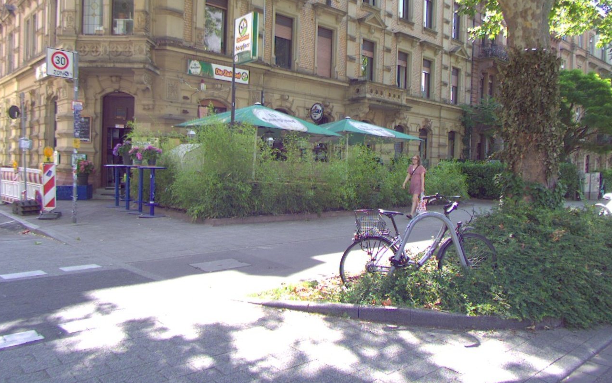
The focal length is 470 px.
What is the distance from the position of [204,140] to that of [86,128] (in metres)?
6.87

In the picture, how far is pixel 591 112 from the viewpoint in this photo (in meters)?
25.8

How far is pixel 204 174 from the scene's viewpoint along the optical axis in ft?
36.2

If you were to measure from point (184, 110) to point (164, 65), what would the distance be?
1.60m

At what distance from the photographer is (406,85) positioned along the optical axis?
25963 mm

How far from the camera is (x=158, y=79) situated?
1548 cm

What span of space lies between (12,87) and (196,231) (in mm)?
18399

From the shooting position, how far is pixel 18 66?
786 inches

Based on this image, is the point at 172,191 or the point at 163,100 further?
the point at 163,100

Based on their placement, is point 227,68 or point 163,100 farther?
point 227,68

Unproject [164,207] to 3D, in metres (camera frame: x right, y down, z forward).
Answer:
(-3.61, 0.40, 11.95)

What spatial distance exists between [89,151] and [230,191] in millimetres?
7332

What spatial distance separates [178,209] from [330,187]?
4.07 m

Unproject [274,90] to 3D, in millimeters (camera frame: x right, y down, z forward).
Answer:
(-1300, -3939, 19120)

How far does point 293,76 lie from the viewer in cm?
1970

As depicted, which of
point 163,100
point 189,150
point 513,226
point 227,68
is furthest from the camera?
point 227,68

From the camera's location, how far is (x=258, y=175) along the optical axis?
37.5 feet

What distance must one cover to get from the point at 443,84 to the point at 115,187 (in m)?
19.8

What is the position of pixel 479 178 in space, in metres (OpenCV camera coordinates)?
(7.19, -0.52, 20.37)

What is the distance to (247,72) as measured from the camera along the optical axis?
57.9 ft

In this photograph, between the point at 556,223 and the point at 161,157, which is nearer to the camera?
the point at 556,223

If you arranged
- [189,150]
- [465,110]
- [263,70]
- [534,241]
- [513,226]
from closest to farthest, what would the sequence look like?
[534,241]
[513,226]
[189,150]
[263,70]
[465,110]

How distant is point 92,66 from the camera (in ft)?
46.8
